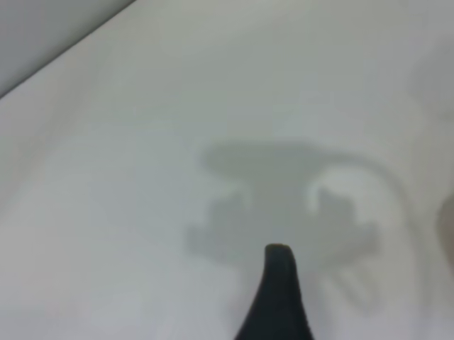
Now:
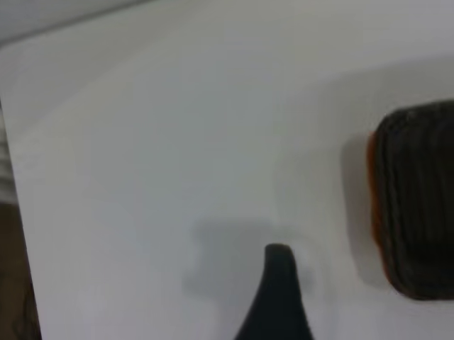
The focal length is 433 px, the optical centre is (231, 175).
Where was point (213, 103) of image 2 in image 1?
[180, 155]
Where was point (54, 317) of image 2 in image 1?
out of view
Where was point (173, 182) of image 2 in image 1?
[157, 301]
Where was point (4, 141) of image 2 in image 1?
out of view
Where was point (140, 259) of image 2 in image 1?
out of view
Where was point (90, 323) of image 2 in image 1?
out of view
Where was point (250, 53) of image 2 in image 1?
[214, 55]
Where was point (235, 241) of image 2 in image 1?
out of view
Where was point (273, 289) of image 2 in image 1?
on the gripper
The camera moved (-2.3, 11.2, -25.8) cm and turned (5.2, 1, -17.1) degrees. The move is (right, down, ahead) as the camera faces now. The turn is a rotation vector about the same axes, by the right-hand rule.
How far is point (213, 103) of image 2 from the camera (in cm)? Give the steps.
Match in image 1: (180, 155)
Lens distortion: small
Corrected for the turn = (180, 155) rotated by (-5.2, -1, 17.1) degrees = (175, 178)
Shift in y = 178 - 103 = 75 px
Pixels from centre = 178 - 175 = 3 px
Depth = (focal length * move down - pixels from centre * move ahead) / shift = (433 * 11.2 - 3 * (-25.8)) / 75 = (4849.6 - (-77.4)) / 75 = 4927 / 75 = 65.7 cm
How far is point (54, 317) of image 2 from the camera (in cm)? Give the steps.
Match in image 1: out of view, so can't triangulate
Depth by eye ~ 61.0 cm
